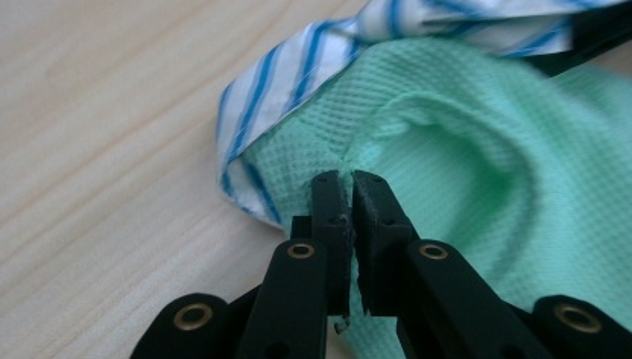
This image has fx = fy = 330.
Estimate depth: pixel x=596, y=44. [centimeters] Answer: 9.6 centimeters
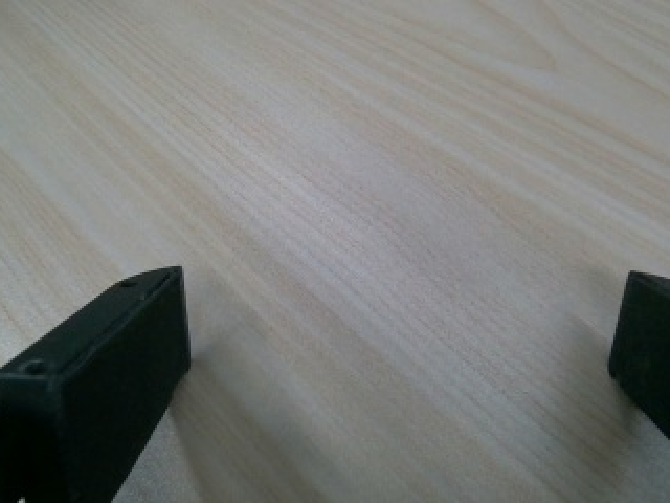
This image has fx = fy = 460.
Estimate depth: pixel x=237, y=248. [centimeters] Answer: 11.3 centimeters
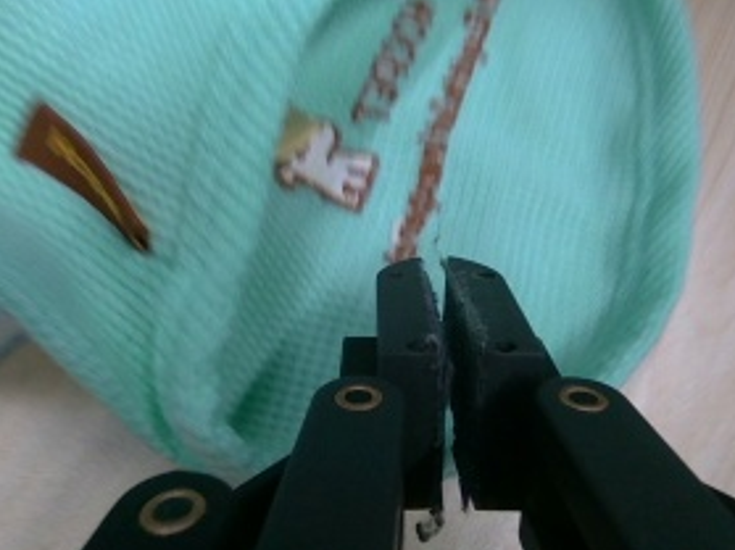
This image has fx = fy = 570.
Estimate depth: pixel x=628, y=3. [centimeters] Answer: 14.8 centimeters
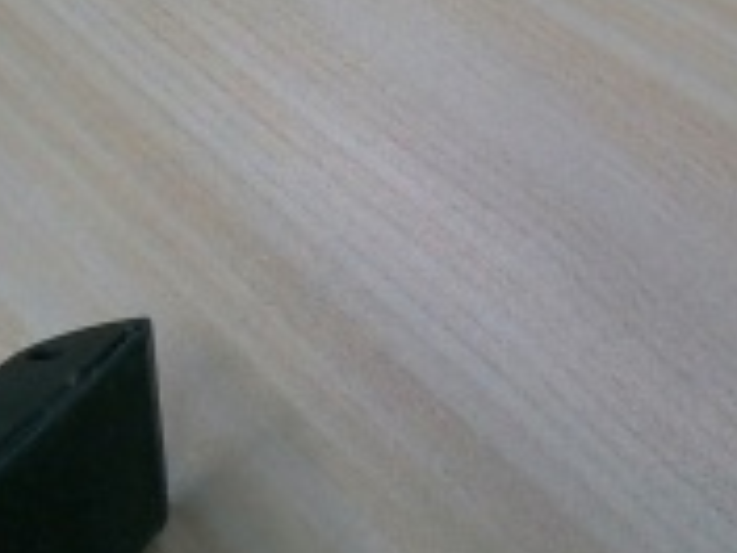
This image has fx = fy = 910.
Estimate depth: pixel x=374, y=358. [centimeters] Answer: 10.8 centimeters
